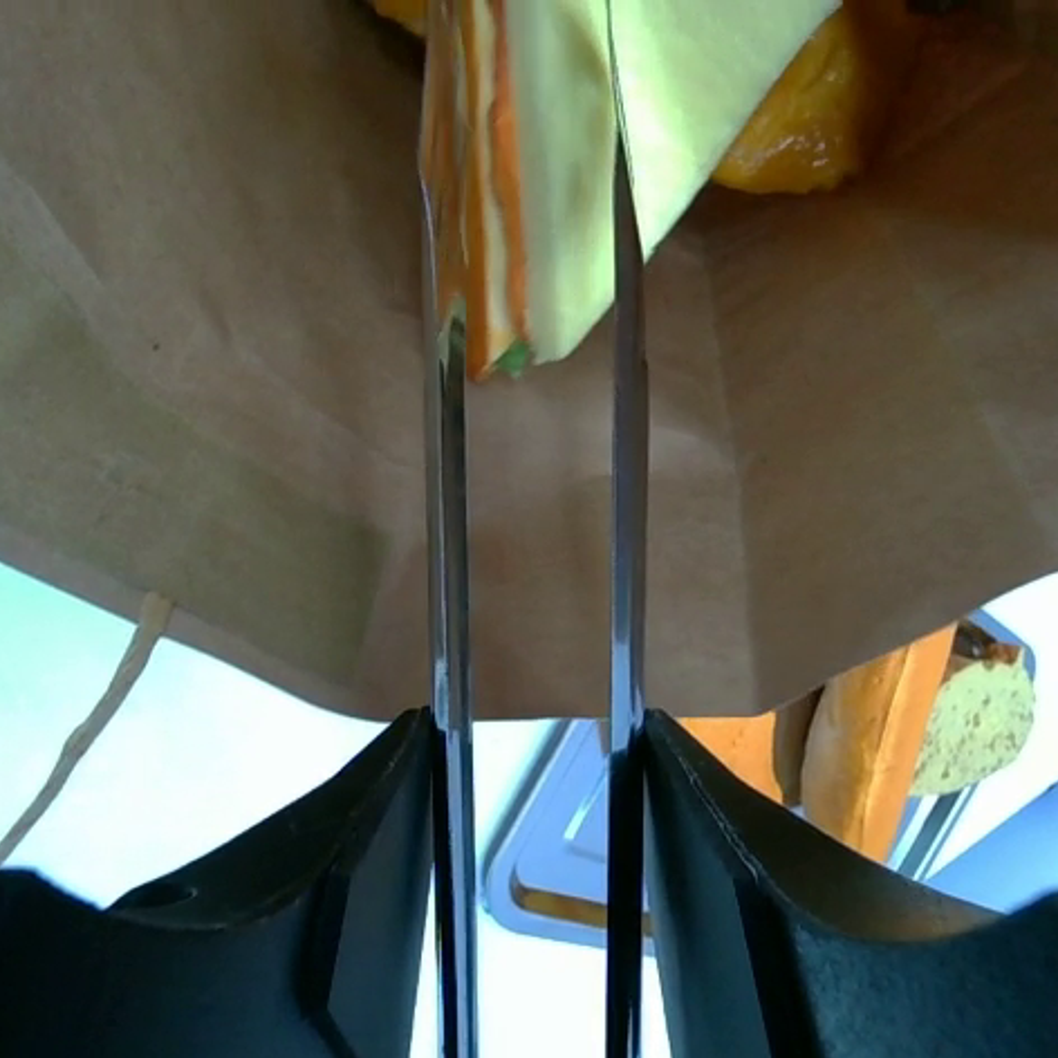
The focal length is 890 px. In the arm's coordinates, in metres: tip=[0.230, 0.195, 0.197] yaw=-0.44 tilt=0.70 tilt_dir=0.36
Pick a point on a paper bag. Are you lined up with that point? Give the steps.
Paper bag: at (113, 229)
Going straight down, the gripper lands at: (398, 545)
Gap right in the image ≈ -0.043 m
Gap up in the image ≈ 0.066 m
Image right, in the arm's axes = (cos(yaw), sin(yaw)) = (cos(-0.44), sin(-0.44)) = (0.905, -0.426)
Image up, in the arm's axes = (-sin(yaw), cos(yaw)) = (0.426, 0.905)
Move = gap right * image right + gap up * image up = -0.043 * (0.905, -0.426) + 0.066 * (0.426, 0.905) = (-0.011, 0.078) m
New position = tip + move = (0.230, 0.195) + (-0.011, 0.078) = (0.219, 0.273) m
Distance to move = sqrt((-0.011)^2 + 0.078^2) = 0.079 m
Lined up (within 0.02 m)? 0.079 >= 0.02, so no
